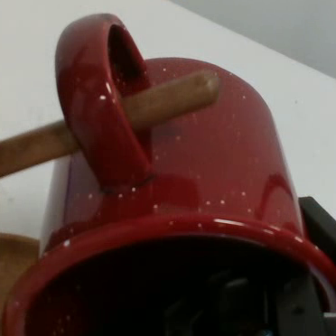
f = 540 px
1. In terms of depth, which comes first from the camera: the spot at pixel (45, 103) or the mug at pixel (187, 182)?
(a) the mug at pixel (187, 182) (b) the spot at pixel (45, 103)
(a) the mug at pixel (187, 182)
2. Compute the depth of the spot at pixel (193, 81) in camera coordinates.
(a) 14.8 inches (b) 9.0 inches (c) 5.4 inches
(c) 5.4 inches
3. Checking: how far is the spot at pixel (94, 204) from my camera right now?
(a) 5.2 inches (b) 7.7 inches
(a) 5.2 inches
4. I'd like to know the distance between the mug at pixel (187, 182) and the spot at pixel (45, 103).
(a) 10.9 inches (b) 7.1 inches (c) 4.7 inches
(a) 10.9 inches
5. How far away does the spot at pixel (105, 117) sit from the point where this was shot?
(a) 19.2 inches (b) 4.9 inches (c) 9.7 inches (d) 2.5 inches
(b) 4.9 inches
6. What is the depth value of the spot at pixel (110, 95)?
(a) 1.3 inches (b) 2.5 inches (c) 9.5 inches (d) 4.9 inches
(d) 4.9 inches
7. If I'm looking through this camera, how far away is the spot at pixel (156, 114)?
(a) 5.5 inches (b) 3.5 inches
(a) 5.5 inches
